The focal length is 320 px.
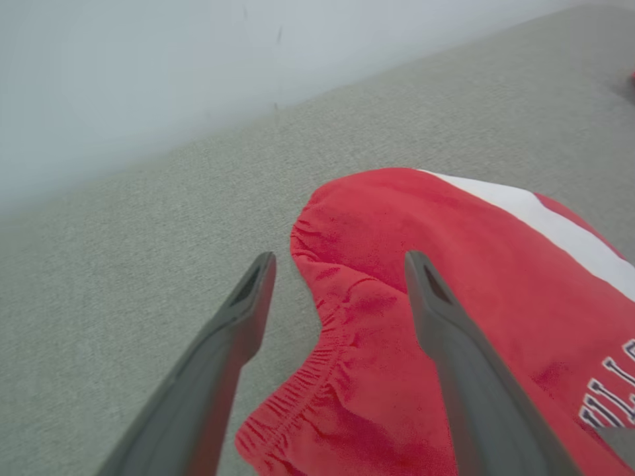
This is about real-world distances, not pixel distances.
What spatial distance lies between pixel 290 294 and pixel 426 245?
8.9 cm

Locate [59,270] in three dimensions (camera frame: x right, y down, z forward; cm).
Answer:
(-18.7, 2.3, 23.8)

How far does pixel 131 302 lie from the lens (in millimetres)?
214

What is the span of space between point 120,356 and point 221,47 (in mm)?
348

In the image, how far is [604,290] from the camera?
0.514 ft

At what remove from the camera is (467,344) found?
6.8cm

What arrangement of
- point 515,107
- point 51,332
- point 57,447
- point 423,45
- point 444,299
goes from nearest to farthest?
point 444,299 < point 57,447 < point 51,332 < point 515,107 < point 423,45

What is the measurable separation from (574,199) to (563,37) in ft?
0.84

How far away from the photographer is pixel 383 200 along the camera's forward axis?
0.633 ft

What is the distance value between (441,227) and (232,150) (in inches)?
7.74

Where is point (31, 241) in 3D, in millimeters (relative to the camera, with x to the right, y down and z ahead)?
(-227, 3, 260)

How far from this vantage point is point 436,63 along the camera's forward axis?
0.34 m

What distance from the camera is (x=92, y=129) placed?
390 millimetres

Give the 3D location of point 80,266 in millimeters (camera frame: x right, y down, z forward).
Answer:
(-171, 21, 237)

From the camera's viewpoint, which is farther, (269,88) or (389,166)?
(269,88)

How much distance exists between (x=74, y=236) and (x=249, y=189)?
141 millimetres

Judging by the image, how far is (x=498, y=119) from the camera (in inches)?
10.65

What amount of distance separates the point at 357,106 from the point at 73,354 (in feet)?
0.96

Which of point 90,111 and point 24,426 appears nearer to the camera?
point 24,426

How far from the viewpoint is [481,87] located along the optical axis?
30.0 centimetres

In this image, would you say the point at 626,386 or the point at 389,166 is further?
the point at 389,166

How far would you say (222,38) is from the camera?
0.38m

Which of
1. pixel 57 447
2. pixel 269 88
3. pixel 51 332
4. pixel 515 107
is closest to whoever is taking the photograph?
pixel 57 447
